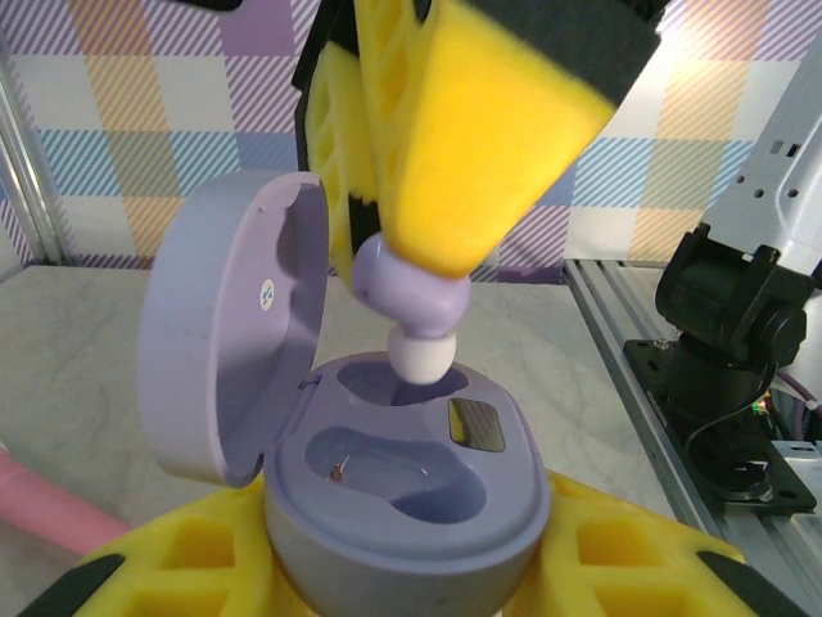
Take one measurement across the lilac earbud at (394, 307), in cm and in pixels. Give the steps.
Actual span: about 2.0 cm
Opposite edges: (353, 287), (455, 338)
Span in the image = sqrt((455 - 353)^2 + (338 - 287)^2) = 114 px
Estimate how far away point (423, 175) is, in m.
0.075
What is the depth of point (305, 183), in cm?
8.3
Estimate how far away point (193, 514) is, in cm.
6.9
